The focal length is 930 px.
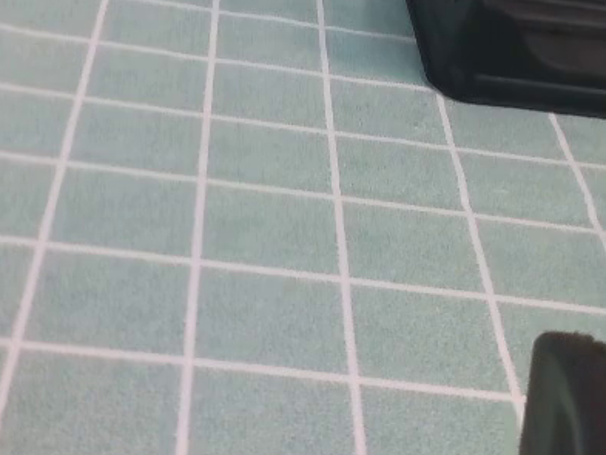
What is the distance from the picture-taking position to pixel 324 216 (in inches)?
13.53

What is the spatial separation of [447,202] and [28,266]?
15.8cm

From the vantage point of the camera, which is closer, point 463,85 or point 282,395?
point 282,395

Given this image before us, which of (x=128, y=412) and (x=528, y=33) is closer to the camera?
(x=128, y=412)

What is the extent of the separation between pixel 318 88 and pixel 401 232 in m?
0.09

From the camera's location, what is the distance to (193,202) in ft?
1.11

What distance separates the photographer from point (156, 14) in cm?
43.1

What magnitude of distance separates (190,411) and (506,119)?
20.9 cm

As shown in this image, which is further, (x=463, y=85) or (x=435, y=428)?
(x=463, y=85)

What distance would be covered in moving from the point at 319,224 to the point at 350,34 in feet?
0.46

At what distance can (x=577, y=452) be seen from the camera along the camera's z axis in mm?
86

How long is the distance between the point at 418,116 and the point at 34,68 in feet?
0.54

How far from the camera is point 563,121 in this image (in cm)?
41.4

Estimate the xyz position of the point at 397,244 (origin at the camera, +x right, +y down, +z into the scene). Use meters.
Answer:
(0.034, 0.006, 0.338)

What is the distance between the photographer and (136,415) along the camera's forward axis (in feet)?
0.87

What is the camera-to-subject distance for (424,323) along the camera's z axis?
1.018ft

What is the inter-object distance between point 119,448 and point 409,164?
174 millimetres

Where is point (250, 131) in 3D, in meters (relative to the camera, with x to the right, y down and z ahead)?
(-0.021, -0.039, 0.376)

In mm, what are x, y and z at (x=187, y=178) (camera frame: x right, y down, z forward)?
(-43, -19, 349)

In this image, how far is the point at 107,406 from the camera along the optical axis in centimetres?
26.6

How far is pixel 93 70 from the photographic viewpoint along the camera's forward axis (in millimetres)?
391
